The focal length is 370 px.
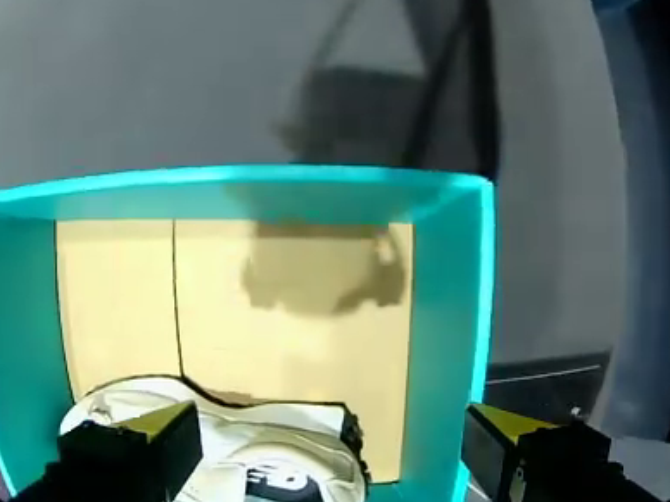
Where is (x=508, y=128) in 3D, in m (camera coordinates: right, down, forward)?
(0.174, -0.127, 0.327)

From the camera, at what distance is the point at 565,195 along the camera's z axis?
333 millimetres

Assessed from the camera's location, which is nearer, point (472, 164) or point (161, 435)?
point (161, 435)

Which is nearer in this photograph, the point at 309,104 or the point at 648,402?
the point at 309,104

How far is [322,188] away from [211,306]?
6.81 inches

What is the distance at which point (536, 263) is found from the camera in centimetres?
33.2

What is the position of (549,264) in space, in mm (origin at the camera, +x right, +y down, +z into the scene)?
(223, 11, 333)

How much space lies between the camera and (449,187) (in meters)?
0.183

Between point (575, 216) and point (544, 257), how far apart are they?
64 mm

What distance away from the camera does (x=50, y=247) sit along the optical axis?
0.960 feet

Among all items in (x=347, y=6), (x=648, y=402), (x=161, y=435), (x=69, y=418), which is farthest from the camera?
(x=648, y=402)

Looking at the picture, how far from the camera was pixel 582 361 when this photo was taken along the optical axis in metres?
0.339

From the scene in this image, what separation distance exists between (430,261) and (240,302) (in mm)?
164

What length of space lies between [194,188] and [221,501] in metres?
0.211

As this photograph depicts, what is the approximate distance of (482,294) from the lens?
187 mm

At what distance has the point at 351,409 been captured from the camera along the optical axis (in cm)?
31.8

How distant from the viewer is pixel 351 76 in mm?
318

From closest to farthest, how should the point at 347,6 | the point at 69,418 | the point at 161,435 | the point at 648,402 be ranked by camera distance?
the point at 161,435 → the point at 69,418 → the point at 347,6 → the point at 648,402

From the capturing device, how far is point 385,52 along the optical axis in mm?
319

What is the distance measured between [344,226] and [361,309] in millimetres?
74

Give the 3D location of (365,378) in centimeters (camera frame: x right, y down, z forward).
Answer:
(2.7, 11.6, 31.8)

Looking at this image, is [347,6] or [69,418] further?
[347,6]

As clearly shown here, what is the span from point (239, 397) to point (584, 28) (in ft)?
1.975
